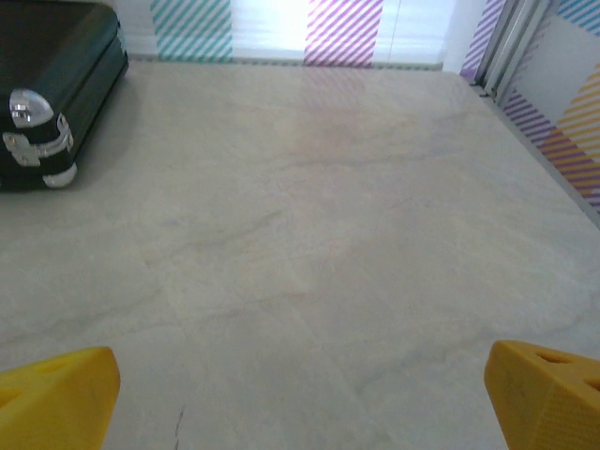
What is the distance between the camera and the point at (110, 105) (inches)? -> 13 inches
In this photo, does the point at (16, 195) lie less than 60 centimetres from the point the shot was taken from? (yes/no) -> yes
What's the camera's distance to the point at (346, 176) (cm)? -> 30 centimetres
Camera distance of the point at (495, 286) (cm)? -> 23 centimetres
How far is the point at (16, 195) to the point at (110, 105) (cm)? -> 13 centimetres
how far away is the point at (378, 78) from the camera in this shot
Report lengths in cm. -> 43 centimetres
